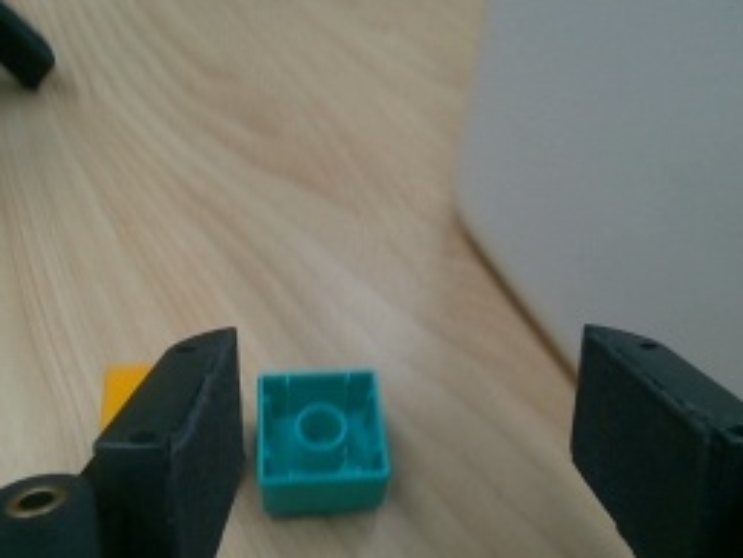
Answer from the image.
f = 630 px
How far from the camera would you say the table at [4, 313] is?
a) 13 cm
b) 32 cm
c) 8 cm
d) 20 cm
d
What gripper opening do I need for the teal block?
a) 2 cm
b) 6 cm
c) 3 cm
c
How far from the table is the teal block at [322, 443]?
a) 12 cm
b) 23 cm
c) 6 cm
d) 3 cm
a
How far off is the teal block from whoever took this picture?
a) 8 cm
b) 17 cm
b
